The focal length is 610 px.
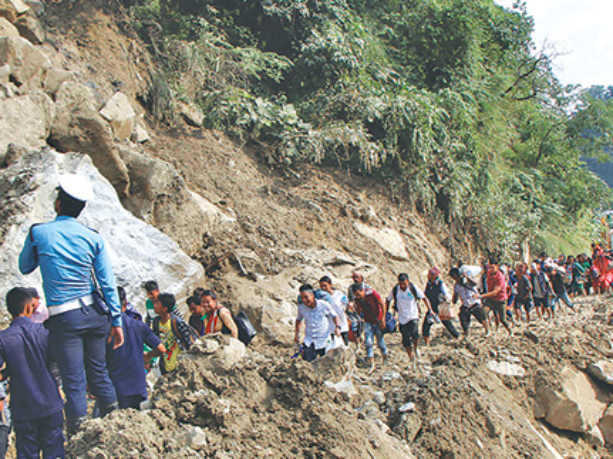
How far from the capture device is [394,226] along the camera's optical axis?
13.0 meters

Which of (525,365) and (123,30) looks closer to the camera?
(525,365)

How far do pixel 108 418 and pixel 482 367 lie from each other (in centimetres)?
406

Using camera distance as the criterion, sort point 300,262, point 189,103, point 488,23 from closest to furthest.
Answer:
1. point 300,262
2. point 189,103
3. point 488,23

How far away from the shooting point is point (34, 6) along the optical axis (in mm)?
12751

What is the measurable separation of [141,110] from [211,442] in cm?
989

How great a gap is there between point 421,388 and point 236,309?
4.69 metres

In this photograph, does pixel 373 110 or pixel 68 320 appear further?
pixel 373 110

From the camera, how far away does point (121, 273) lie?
7.71 m

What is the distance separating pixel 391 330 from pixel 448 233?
6211mm

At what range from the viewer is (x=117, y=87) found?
11989mm

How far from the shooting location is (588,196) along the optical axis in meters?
21.2

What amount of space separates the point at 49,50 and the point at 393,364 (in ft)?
28.6

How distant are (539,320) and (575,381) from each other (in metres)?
4.39

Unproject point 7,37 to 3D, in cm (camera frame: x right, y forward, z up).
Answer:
(-472, 975, 302)

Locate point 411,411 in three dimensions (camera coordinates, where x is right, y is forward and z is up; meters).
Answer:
(0.77, 4.42, -1.33)

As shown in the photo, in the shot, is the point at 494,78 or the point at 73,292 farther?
the point at 494,78

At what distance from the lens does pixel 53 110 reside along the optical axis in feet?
29.9

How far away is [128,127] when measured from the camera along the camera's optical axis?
10.5 metres

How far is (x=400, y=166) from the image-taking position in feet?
45.1

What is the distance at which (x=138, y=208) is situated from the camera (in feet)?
29.4

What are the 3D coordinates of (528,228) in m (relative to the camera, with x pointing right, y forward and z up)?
(6.05, 16.99, 0.01)

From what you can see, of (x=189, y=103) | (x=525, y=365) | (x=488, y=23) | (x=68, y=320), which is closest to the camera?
(x=68, y=320)
